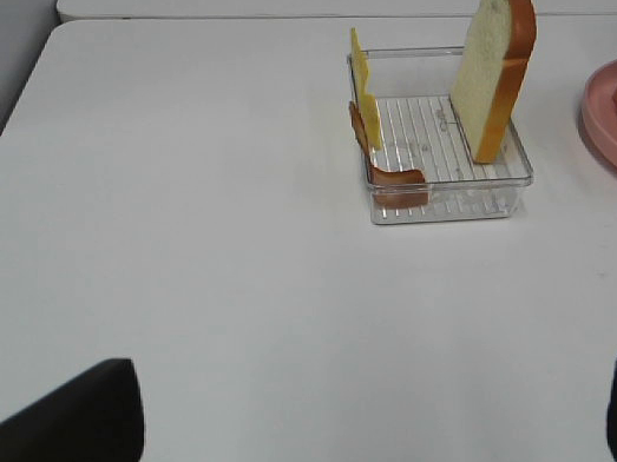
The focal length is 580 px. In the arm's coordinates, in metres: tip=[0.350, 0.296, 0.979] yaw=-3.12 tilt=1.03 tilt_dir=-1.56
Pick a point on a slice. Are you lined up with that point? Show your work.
Slice: at (499, 44)
Where the gripper would land if lowered vertically: below the image
Error right in the image ≈ 0.107 m
Error up in the image ≈ 0.365 m
Image right, in the arm's axes = (cos(yaw), sin(yaw)) = (cos(-3.12), sin(-3.12)) = (-1.000, -0.022)
Image up, in the arm's axes = (-sin(yaw), cos(yaw)) = (0.022, -1.000)
Move = error right × image right + error up × image up = 0.107 × (-1.000, -0.022) + 0.365 × (0.022, -1.000) = (-0.099, -0.367) m
Goal = tip + move = (0.350, 0.296) + (-0.099, -0.367) = (0.251, -0.071) m
Distance to move = √((-0.099)² + (-0.367)²) = 0.380 m
Lined up (within 0.02 m)? 0.380 ≥ 0.02, so no
